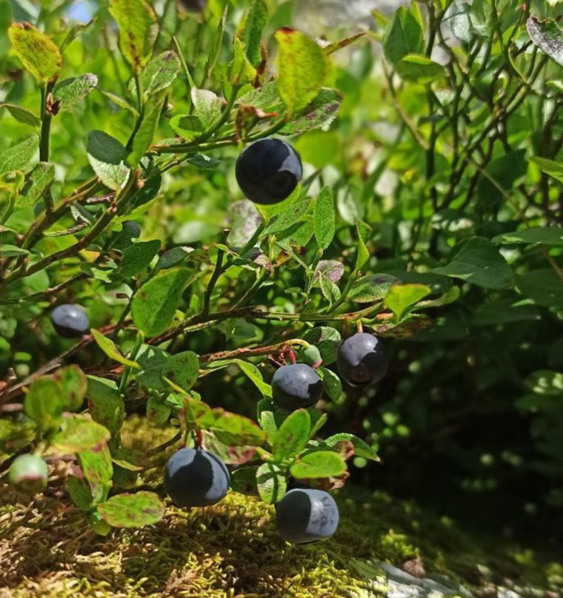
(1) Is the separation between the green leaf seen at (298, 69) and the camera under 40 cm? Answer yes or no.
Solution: yes
